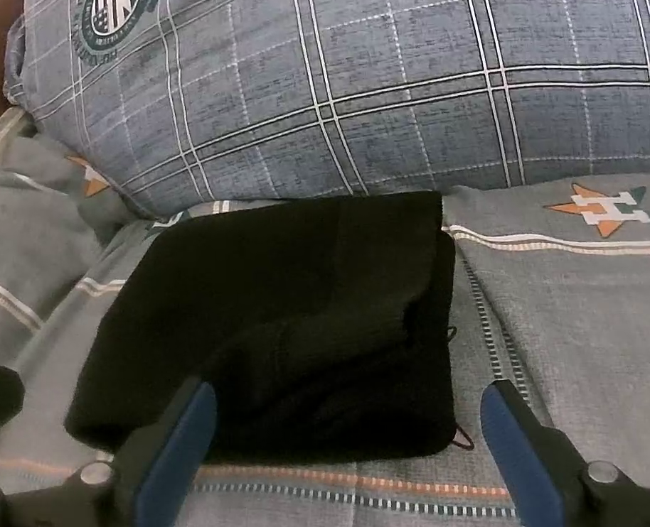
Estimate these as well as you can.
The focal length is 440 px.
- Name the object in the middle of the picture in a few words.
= A folded black cloth item
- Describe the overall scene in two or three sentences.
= A folded black fabric item lies on a grey bedspread decorated with stripes and star shapes. Behind it is a blue-grey plaid pillow with a round emblem near its upper left. Dark gripper fingers with blue pads reach in from the bottom of the view.
- How far back from the lens is the spot at pixel x=308, y=327, in mm? Roughly is fine. Digits only.
= 163
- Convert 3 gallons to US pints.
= Three US gallons equal 24 US pints.
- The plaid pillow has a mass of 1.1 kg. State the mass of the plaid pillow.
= The plaid pillow has a mass of 1.1 kg.
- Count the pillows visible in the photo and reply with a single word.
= One
